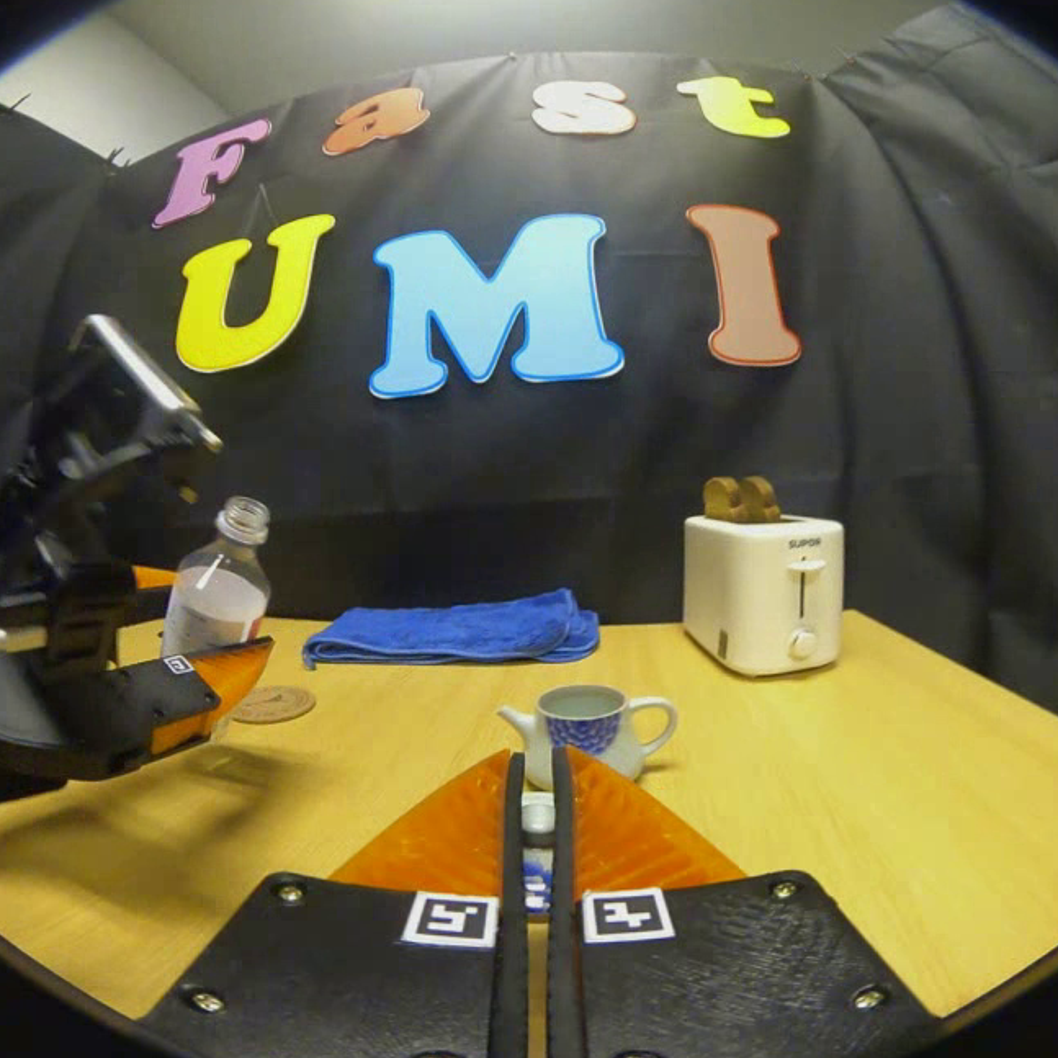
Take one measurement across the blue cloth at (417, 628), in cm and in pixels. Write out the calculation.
Physical size ≈ 35.0 cm
Edge pixels: (318, 631), (598, 624)
Size in the image = √((598 - 318)² + (631 - 624)²) = 280 px
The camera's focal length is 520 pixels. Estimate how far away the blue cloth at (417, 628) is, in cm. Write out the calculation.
Depth = focal length · physical size / size in the image = 520 · 35.0 / 280 = 65.0 cm
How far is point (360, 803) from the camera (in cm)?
28.2
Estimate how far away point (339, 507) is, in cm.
72.6
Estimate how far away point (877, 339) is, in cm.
63.1
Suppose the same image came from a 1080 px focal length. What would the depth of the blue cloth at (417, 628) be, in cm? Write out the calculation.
Depth = focal length · physical size / size in the image = 1080 · 35.0 / 280 = 135.0 cm
